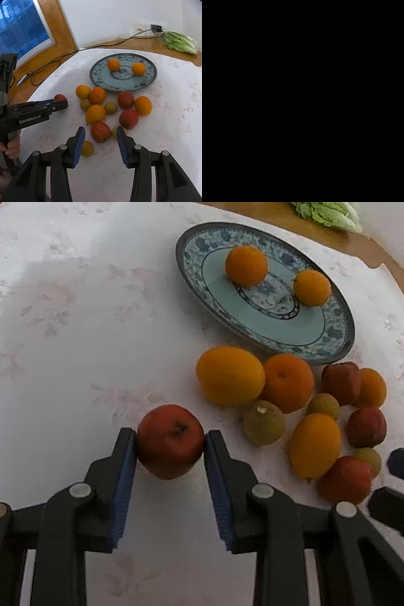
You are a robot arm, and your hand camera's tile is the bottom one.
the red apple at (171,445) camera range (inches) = 4
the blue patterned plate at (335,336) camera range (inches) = 8
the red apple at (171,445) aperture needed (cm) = 3
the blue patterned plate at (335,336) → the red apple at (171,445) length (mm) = 190
